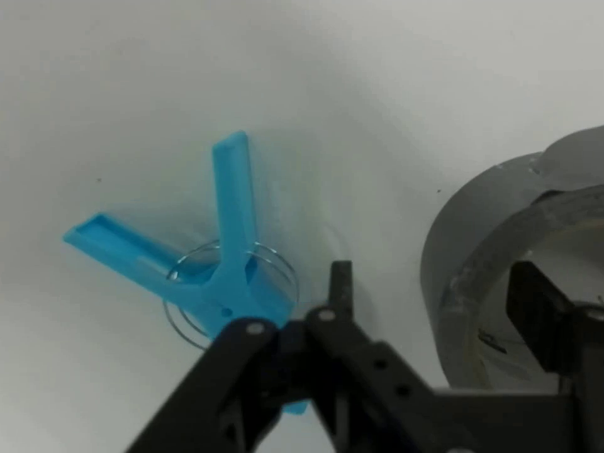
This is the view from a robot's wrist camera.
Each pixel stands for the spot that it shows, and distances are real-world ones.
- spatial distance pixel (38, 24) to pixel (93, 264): 98 mm.
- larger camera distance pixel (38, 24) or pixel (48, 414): Pixel (48, 414).
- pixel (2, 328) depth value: 231 mm.
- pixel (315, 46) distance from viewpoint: 169 mm.
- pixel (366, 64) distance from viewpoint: 169 mm.
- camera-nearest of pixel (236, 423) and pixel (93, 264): Pixel (236, 423).
